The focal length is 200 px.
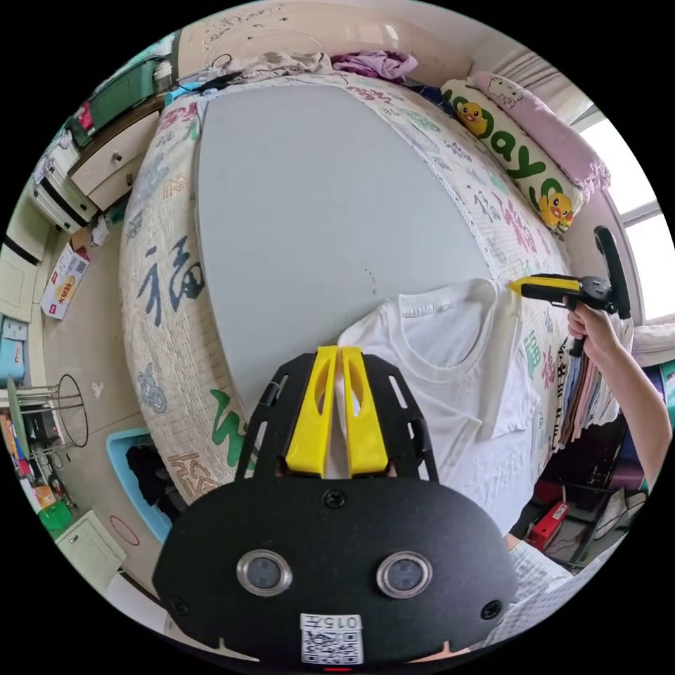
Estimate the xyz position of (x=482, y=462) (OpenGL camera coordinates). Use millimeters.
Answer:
(232, -190, -232)

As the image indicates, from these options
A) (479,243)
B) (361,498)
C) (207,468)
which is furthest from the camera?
(479,243)

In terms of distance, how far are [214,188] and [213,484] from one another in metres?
0.375

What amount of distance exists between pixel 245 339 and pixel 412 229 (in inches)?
10.28

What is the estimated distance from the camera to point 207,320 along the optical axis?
18.8 cm

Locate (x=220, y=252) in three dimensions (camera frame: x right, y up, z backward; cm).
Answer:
(-13.1, 10.0, -18.0)

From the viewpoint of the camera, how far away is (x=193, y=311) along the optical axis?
185 millimetres

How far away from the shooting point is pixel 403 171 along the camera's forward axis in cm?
26.2

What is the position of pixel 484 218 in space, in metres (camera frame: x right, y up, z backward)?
(0.325, 0.282, -0.315)

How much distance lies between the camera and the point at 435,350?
0.223 meters

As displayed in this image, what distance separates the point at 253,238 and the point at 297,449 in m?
0.217

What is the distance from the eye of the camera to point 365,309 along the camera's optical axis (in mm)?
211

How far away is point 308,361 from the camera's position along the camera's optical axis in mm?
108

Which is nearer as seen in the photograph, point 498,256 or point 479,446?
point 479,446

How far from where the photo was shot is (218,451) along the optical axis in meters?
0.176

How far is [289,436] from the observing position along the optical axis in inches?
2.71

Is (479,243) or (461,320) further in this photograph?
(479,243)

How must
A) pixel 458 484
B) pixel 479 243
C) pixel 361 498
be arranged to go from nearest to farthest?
pixel 361 498
pixel 458 484
pixel 479 243

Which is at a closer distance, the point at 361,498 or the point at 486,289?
the point at 361,498

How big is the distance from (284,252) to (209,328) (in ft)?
0.383

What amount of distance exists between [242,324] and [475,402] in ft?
1.028

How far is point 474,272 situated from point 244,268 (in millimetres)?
334

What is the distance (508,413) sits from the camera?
0.252 metres
